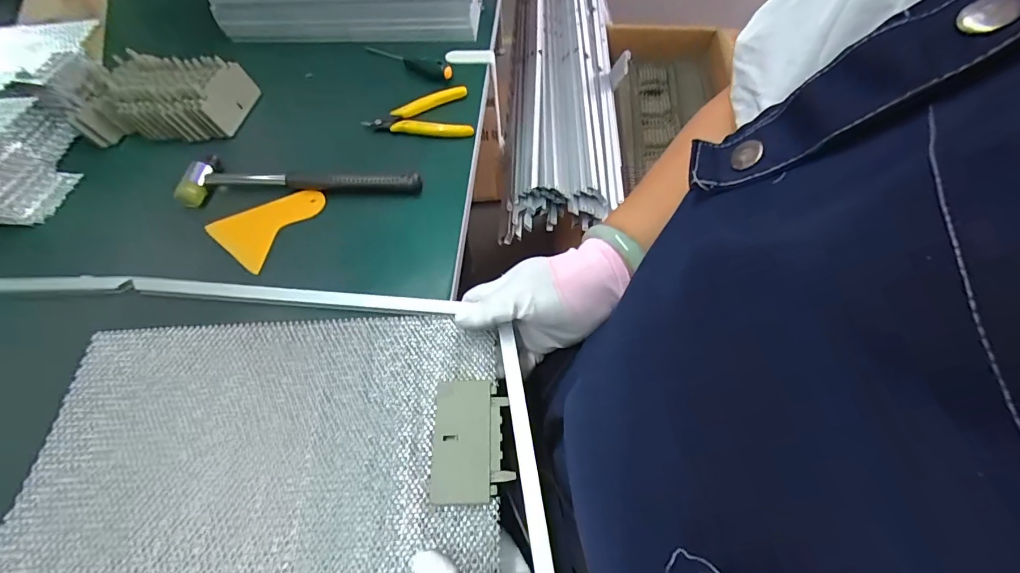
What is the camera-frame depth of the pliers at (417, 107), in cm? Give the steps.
Edges: (361, 123), (474, 131)
True size parallel to the image plane ≈ 12.8 cm
Apparent size = √((474 - 361)² + (131 - 123)²) = 113 px
Focal length ≈ 450 px
Distance = focal length · true size / apparent size = 450 · 12.8 / 113 = 51.0 cm
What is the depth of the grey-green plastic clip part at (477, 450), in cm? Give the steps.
Edges: (471, 379), (471, 504)
True size parallel to the image plane ≈ 9.0 cm
Apparent size = 504 - 379 = 125 px
Distance = focal length · true size / apparent size = 450 · 9.0 / 125 = 32.4 cm
